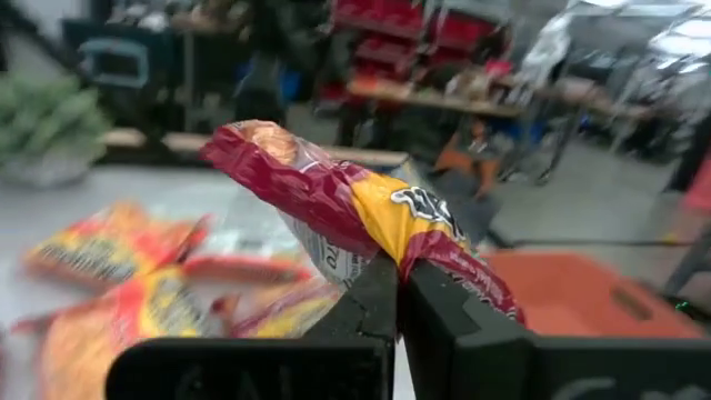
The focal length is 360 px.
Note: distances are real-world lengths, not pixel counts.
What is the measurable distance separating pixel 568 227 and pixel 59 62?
3134mm

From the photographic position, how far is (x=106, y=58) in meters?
2.102

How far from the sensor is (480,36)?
4344 millimetres

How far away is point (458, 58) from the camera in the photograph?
4402mm

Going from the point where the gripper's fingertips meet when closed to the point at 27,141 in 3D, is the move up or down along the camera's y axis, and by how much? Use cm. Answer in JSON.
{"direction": "up", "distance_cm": 9.0}

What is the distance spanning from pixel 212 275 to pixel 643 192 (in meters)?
5.077

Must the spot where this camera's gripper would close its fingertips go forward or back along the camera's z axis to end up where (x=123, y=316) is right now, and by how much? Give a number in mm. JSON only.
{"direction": "forward", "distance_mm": 158}

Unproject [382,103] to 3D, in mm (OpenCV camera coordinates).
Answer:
(221, -859, 3144)

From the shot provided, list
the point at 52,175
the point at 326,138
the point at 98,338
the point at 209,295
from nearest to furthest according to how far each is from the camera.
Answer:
the point at 98,338 < the point at 209,295 < the point at 52,175 < the point at 326,138

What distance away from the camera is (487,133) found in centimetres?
289.0

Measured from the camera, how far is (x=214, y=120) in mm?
2740

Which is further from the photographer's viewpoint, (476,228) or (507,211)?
(507,211)

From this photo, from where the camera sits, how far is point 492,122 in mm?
3551

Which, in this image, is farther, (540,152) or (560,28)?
(540,152)

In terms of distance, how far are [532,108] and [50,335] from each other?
371.3 centimetres

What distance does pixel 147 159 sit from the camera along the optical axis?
588mm

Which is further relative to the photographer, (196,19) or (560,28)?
(560,28)

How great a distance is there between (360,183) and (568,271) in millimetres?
404

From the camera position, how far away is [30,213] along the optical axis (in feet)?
1.372

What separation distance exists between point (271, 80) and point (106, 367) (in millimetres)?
483

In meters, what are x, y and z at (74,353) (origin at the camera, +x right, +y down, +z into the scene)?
(-0.190, 0.102, 0.238)

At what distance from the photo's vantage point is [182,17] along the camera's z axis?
2.341m

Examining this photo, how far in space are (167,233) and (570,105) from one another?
392.0 cm

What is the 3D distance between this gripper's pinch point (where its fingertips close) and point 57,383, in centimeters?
24.6

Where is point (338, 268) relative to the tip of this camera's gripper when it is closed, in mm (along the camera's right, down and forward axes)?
(-17, 3, 9)

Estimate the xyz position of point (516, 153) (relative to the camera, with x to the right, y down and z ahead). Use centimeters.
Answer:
(155.2, -47.0, 349.6)

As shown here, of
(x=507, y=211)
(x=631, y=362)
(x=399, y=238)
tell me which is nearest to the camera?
(x=631, y=362)
